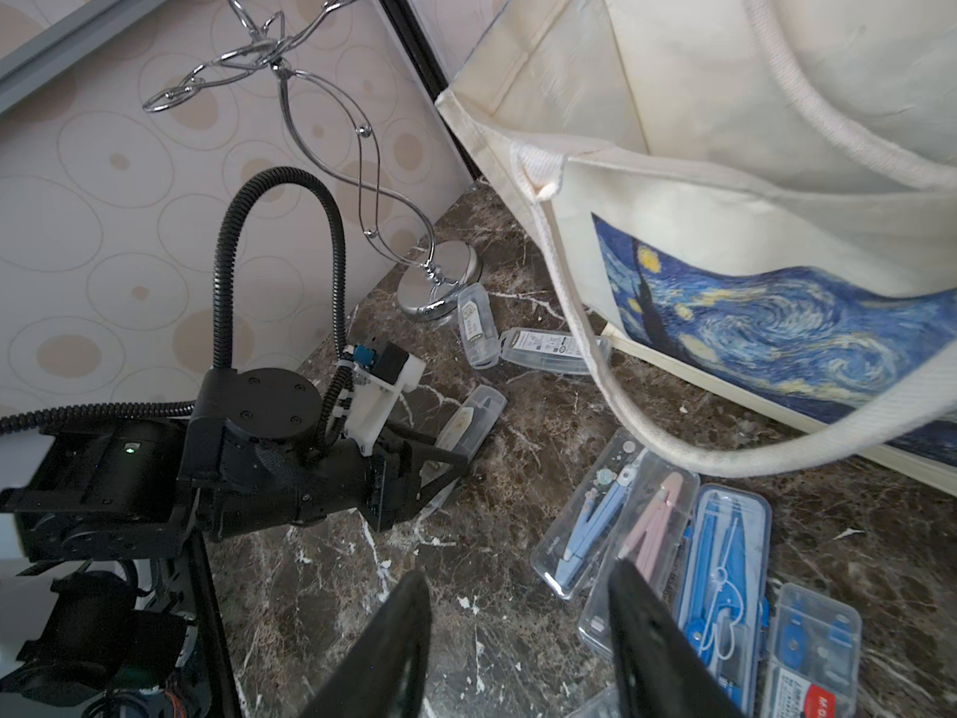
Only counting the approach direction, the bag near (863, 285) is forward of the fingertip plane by 10cm.
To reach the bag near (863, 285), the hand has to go right.
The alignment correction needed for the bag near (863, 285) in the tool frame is 14cm to the right and 4cm up.
